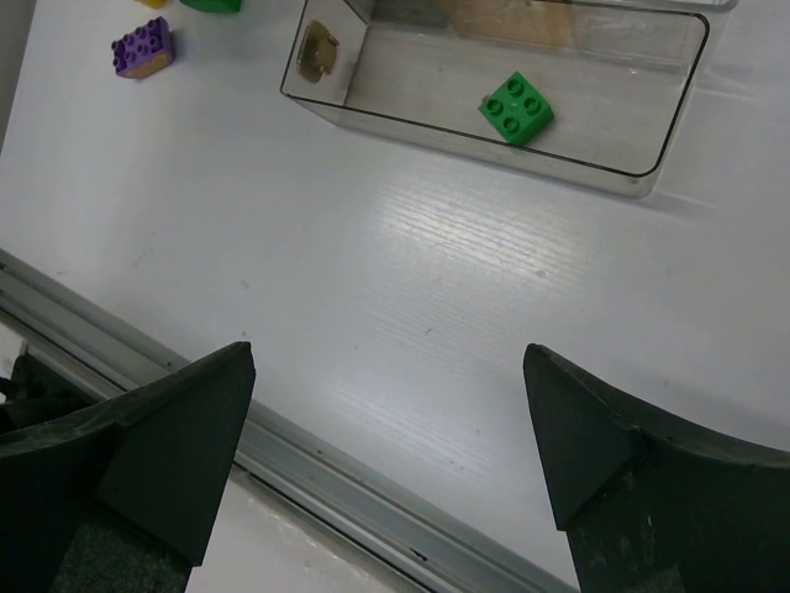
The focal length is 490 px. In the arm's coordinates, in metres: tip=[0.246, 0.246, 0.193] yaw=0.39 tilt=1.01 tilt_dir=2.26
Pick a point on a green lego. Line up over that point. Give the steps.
Green lego: pixel (516, 110)
Spot straight below the gripper: (516, 340)
Gap right in the image: about 0.008 m
Gap up in the image: about 0.138 m
Image right, in the arm's axes = (cos(yaw), sin(yaw)) = (cos(0.39), sin(0.39)) = (0.925, 0.380)
Image up, in the arm's axes = (-sin(yaw), cos(yaw)) = (-0.380, 0.925)
Move = gap right * image right + gap up * image up = 0.008 * (0.925, 0.380) + 0.138 * (-0.380, 0.925) = (-0.045, 0.131) m
Goal = tip + move = (0.246, 0.246) + (-0.045, 0.131) = (0.201, 0.377) m
Distance to move = sqrt((-0.045)^2 + 0.131^2) = 0.139 m
Lined up already (within 0.02 m)? 0.139 >= 0.02, so no
